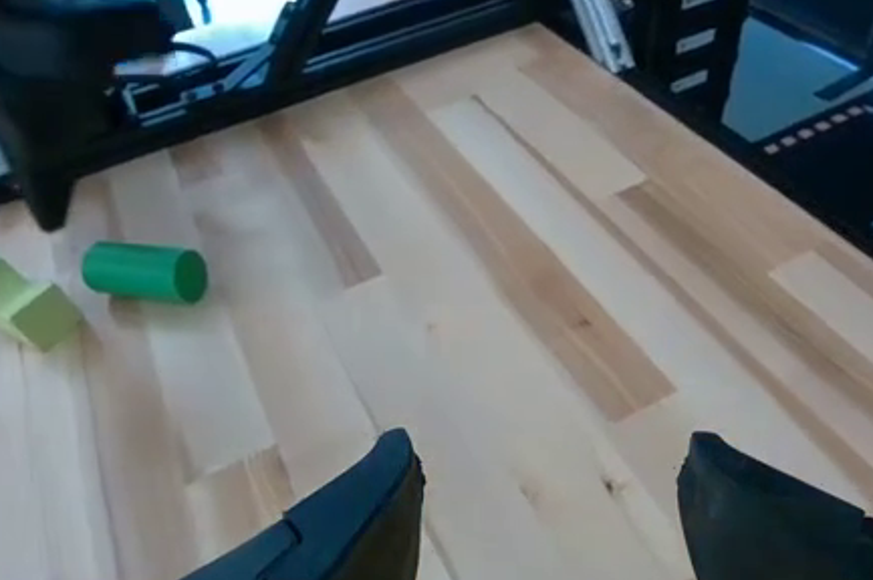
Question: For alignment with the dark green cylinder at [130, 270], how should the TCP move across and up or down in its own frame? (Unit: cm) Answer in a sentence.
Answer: Aligning the claw with the dark green cylinder at [130, 270] in the end effector's frame takes 20.8 cm left and 2.3 cm down.

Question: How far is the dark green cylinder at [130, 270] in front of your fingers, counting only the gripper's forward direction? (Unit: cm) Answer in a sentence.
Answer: Depth-wise, along the approach, the dark green cylinder at [130, 270] lies in front of the fingers by 25.4 cm.

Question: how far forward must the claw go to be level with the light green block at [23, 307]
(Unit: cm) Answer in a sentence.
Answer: Ignoring sideways offset, the light green block at [23, 307] is ahead of the fingertips along the gripper's axis by 23.1 cm.

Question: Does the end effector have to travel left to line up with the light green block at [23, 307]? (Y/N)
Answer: Y

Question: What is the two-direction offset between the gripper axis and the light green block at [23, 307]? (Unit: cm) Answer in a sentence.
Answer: Aligning the claw with the light green block at [23, 307] in the gripper frame takes 25.6 cm left and 3.7 cm down.

